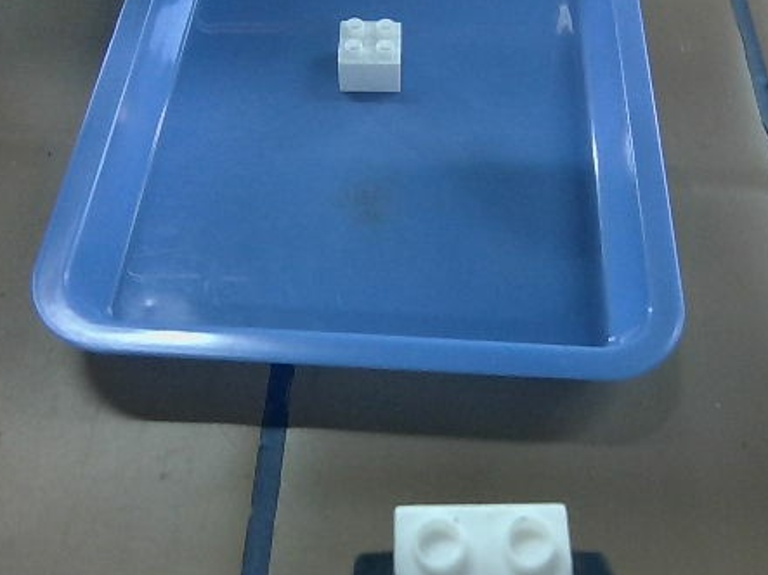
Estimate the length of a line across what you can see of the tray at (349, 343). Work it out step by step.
Real span ≈ 26.7 cm
Edge pixels: (78, 139), (659, 139)
Span in pixels = 659 − 78 = 581 px
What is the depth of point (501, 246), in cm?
37.6
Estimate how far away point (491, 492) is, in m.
0.315
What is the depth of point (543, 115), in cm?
42.1
